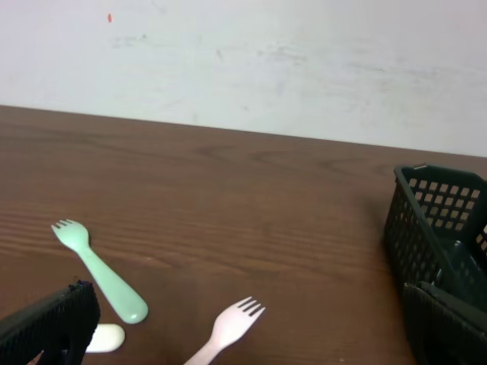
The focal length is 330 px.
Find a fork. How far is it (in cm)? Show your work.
Pixel: (234, 320)
Endpoints: (214, 325), (231, 342)
Size in pixels = √((231 - 214)² + (342 - 325)²) = 24 px
Real size ≈ 1.9 cm
Depth = focal length · real size / size in pixels = 330 · 1.9 / 24 = 26.1 cm
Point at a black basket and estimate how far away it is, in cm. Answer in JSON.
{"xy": [471, 243], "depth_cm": 38.7}
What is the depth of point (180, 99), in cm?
58.2
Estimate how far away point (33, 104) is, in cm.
58.7
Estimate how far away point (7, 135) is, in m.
0.50
